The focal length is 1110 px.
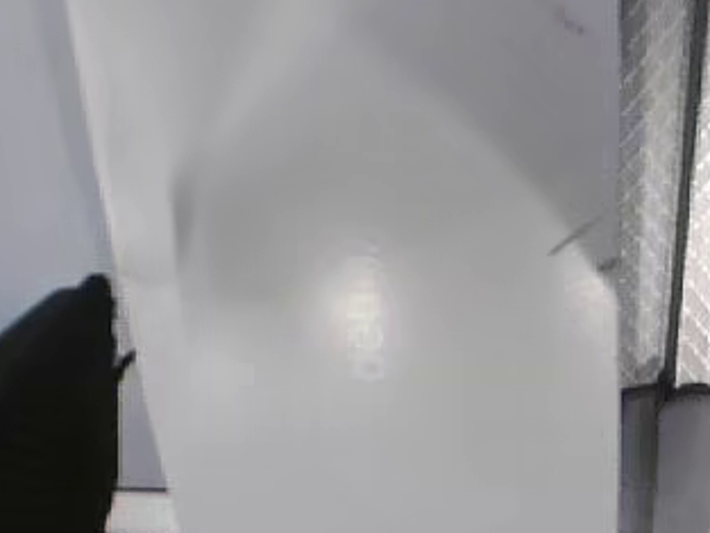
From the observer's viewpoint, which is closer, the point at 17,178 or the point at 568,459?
the point at 568,459

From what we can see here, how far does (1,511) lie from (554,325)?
0.217ft

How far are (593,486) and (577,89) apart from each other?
0.056 metres

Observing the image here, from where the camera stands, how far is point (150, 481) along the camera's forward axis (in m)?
0.200

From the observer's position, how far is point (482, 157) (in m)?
0.125

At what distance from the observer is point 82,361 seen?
0.112 m

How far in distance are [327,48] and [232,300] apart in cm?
3.5

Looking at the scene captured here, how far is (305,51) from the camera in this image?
122mm

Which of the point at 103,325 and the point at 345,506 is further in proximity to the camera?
the point at 345,506

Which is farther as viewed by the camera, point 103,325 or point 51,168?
point 51,168

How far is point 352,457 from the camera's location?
149mm

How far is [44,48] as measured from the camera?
6.31 inches

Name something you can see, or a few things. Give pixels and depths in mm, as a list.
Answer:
- eraser (366, 168): 127 mm

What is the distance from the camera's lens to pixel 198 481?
0.516 feet

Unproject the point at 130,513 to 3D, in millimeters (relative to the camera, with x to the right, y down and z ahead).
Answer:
(-39, 42, 204)

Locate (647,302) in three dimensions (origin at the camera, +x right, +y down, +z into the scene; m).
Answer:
(0.044, 0.005, 0.166)

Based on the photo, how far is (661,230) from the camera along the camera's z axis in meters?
0.160

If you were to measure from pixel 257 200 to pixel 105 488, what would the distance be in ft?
0.114
